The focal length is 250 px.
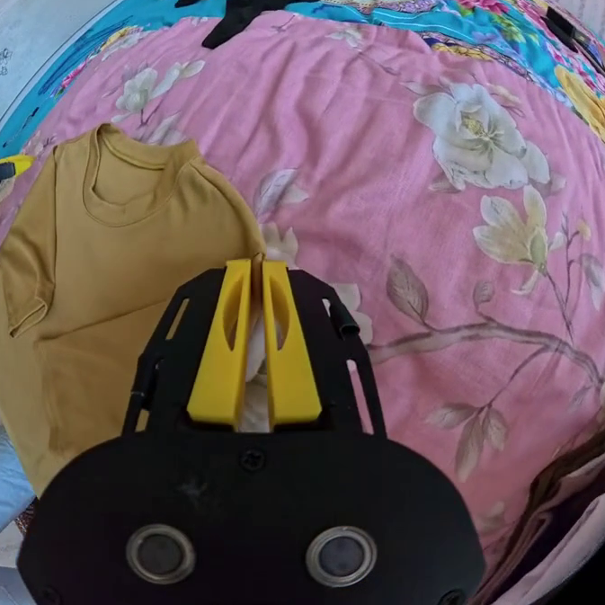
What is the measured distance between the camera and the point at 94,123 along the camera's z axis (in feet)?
0.832

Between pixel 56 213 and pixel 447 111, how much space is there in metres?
0.511

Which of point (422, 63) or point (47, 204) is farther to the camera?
point (47, 204)

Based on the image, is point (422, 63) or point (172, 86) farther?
point (172, 86)

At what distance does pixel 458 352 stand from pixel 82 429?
366 millimetres

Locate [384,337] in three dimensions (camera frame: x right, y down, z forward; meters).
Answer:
(0.058, 0.025, 0.178)

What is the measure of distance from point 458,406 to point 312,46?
0.394m

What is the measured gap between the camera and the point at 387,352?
0.177 metres

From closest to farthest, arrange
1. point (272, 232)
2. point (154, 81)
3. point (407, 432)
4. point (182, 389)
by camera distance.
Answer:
point (182, 389)
point (407, 432)
point (272, 232)
point (154, 81)

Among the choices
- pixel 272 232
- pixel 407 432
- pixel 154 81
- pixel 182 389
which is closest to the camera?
pixel 182 389

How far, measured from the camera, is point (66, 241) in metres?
0.232

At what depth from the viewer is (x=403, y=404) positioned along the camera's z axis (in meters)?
0.171

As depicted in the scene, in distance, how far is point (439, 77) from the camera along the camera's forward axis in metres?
0.179

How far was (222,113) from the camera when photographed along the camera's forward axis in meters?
0.212

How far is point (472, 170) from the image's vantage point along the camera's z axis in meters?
0.168

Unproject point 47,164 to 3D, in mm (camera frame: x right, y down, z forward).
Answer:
(-425, -219, 233)

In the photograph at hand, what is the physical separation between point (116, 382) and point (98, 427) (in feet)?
0.203

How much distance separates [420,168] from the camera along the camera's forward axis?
17.7 centimetres

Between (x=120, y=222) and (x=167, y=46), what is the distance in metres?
0.372

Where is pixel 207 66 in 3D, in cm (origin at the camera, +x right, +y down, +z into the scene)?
(-11.1, -30.5, 21.8)

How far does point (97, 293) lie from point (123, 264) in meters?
0.051

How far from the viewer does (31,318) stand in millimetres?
217

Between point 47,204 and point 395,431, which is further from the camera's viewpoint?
point 47,204
